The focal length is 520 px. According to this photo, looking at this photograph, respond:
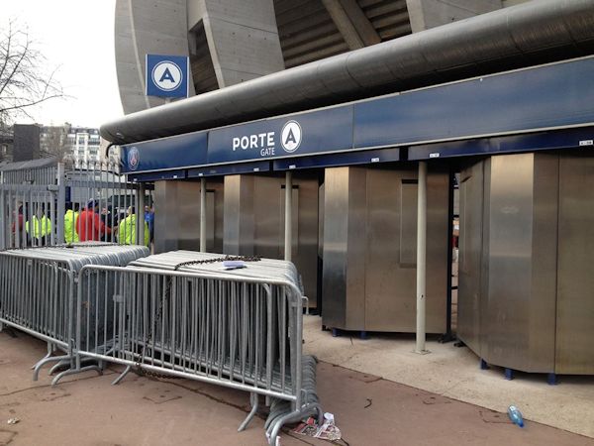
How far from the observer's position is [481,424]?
4055mm

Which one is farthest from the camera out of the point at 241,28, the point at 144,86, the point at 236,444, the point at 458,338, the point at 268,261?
the point at 144,86

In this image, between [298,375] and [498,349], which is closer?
[298,375]

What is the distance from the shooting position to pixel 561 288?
499cm

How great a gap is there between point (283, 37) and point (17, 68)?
9.35 meters

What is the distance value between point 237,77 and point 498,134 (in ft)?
39.3

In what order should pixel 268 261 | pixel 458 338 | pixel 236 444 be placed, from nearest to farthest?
1. pixel 236 444
2. pixel 268 261
3. pixel 458 338

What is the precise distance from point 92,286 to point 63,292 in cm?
43

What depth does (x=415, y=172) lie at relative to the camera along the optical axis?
6742 millimetres

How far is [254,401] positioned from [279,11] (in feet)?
56.7

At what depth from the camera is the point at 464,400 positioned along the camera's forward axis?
4602 mm

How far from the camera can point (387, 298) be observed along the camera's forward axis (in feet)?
22.4

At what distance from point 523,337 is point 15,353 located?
18.4 ft

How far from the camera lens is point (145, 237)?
1216 centimetres

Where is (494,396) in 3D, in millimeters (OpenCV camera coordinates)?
(1795, 1579, 4695)

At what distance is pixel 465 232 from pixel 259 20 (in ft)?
39.8

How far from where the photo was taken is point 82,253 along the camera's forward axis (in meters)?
6.21

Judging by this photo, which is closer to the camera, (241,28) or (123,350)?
(123,350)

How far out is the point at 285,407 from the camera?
13.2ft

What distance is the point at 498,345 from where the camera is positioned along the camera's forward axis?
5.20 metres

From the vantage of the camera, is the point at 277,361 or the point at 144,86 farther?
the point at 144,86

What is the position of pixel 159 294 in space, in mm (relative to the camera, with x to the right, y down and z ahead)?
(-1315, 688, 4953)

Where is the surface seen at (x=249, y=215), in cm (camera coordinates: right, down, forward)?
(-81, -13, 892)
